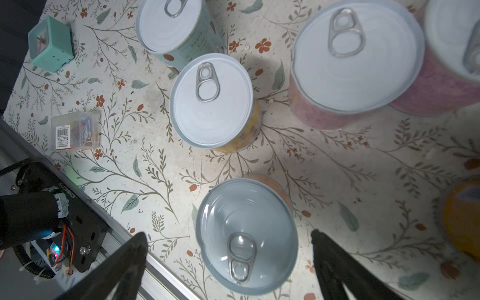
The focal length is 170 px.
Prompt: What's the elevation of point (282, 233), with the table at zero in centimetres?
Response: 6.1

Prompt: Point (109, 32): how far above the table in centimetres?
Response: 0.0

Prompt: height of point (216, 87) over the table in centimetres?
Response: 5.9

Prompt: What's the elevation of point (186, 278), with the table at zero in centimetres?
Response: 0.0

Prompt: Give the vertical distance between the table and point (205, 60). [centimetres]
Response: 5.9

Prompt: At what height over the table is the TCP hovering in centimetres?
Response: 9.0

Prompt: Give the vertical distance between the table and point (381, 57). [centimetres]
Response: 5.9

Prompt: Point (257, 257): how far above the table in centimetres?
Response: 6.0

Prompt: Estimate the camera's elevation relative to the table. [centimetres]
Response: 18.4

